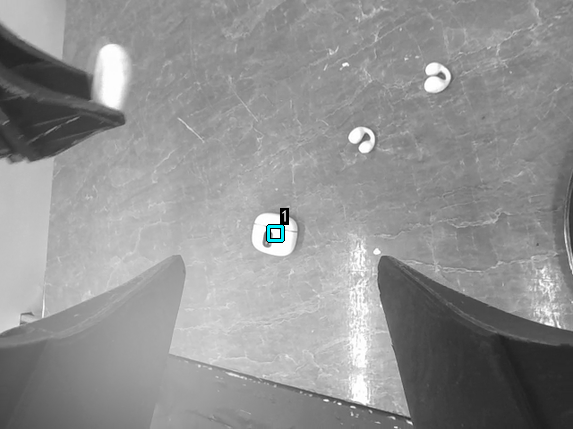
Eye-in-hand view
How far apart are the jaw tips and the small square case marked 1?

229 millimeters

